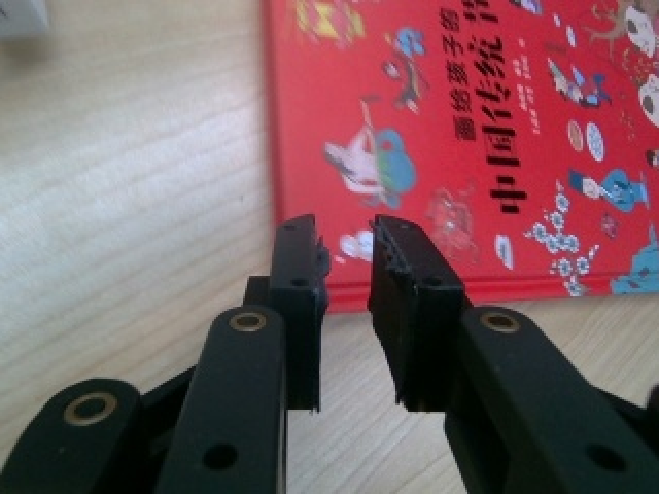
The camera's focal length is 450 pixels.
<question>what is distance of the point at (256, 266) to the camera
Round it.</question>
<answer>14 cm, roughly.</answer>
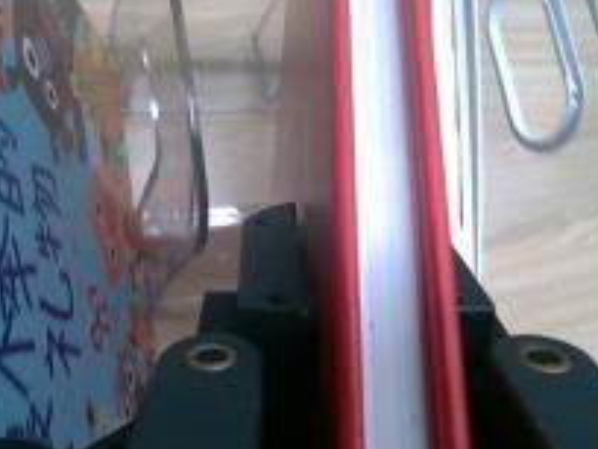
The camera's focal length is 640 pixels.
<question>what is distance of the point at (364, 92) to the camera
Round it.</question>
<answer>8 cm, roughly.</answer>
